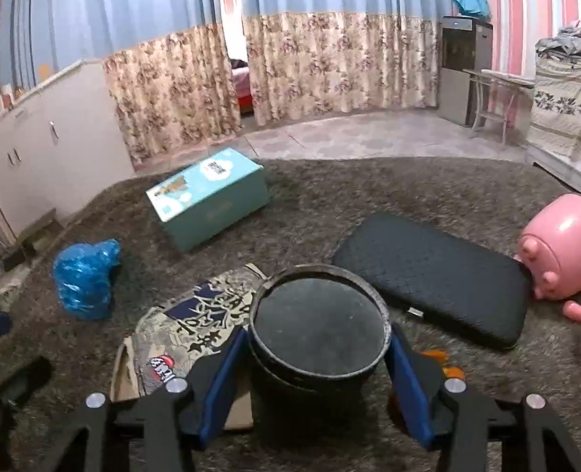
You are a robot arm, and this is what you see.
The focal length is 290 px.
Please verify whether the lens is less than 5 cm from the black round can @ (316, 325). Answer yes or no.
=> No.
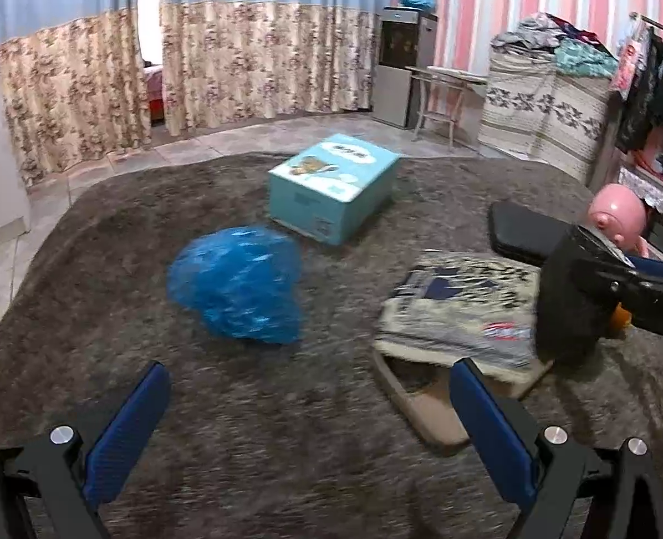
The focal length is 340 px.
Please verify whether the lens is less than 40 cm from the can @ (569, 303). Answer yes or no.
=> Yes.
